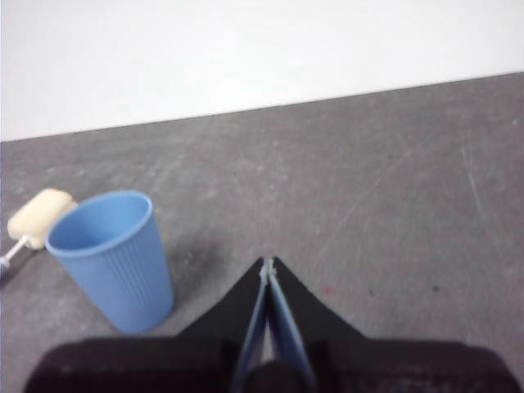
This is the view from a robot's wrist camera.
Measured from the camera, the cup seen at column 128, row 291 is 29.4 cm away.
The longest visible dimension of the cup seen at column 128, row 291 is 12.2 cm.
